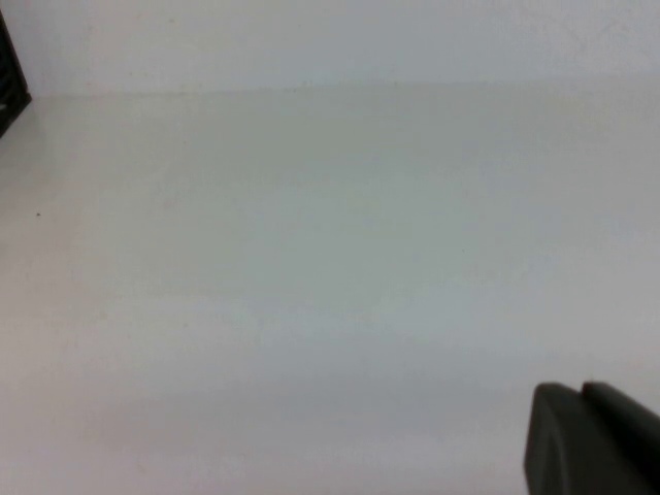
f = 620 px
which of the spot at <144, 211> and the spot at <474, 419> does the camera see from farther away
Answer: The spot at <144, 211>
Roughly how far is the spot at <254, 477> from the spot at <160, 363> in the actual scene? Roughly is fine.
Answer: 9 centimetres
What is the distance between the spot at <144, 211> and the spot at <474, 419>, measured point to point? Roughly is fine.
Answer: 27 centimetres
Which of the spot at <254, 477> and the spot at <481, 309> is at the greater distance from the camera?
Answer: The spot at <481, 309>
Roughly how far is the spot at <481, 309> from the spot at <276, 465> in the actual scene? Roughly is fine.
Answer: 15 centimetres
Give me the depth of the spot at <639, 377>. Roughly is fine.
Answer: 31 centimetres
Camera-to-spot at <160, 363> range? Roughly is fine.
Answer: 33 centimetres
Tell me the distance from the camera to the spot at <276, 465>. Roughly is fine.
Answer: 28 centimetres
